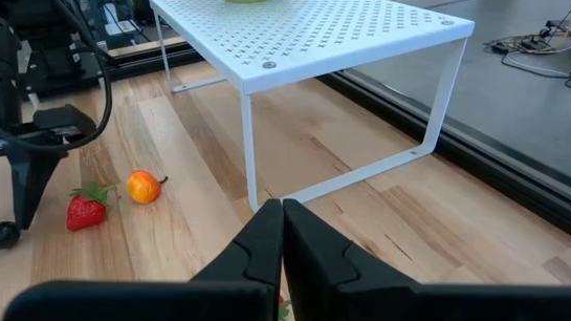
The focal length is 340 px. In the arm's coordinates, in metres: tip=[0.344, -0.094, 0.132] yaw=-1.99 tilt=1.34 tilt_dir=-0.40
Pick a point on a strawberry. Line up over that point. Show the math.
Strawberry: pixel (87, 209)
Spot straight below the gripper: below the picture
Offset right in the picture ≈ -0.168 m
Offset up in the picture ≈ 0.143 m
Picture right, in the arm's axes = (cos(yaw), sin(yaw)) = (cos(-1.99), sin(-1.99)) = (-0.407, -0.913)
Picture up, in the arm's axes = (-sin(yaw), cos(yaw)) = (0.913, -0.407)
Move = offset right × picture right + offset up × picture up = -0.168 × (-0.407, -0.913) + 0.143 × (0.913, -0.407) = (0.199, 0.095) m
New position = tip + move = (0.344, -0.094) + (0.199, 0.095) = (0.543, 0.001) m
Distance to move = √(0.199² + 0.095²) = 0.221 m
Already lined up (within 0.02 m)? 0.221 ≥ 0.02, so no
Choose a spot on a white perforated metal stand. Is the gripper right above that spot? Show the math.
White perforated metal stand: pixel (276, 42)
Spot straight below the gripper: below the picture
Offset right in the picture ≈ 0.009 m
Offset up in the picture ≈ 0.202 m
Picture right, in the arm's axes = (cos(yaw), sin(yaw)) = (cos(-1.99), sin(-1.99)) = (-0.407, -0.913)
Picture up, in the arm's axes = (-sin(yaw), cos(yaw)) = (0.913, -0.407)
Move = offset right × picture right + offset up × picture up = 0.009 × (-0.407, -0.913) + 0.202 × (0.913, -0.407) = (0.181, -0.090) m
New position = tip + move = (0.344, -0.094) + (0.181, -0.090) = (0.525, -0.184) m
Distance to move = √(0.181² + (-0.090)²) = 0.202 m
Lined up (within 0.02 m)? 0.202 ≥ 0.02, so no
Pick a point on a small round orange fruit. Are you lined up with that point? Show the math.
Small round orange fruit: pixel (143, 184)
Spot straight below the gripper: below the picture
Offset right in the picture ≈ -0.126 m
Offset up in the picture ≈ 0.174 m
Picture right, in the arm's axes = (cos(yaw), sin(yaw)) = (cos(-1.99), sin(-1.99)) = (-0.407, -0.913)
Picture up, in the arm's axes = (-sin(yaw), cos(yaw)) = (0.913, -0.407)
Move = offset right × picture right + offset up × picture up = -0.126 × (-0.407, -0.913) + 0.174 × (0.913, -0.407) = (0.210, 0.044) m
New position = tip + move = (0.344, -0.094) + (0.210, 0.044) = (0.554, -0.050) m
Distance to move = √(0.210² + 0.044²) = 0.215 m
Lined up (within 0.02 m)? 0.215 ≥ 0.02, so no
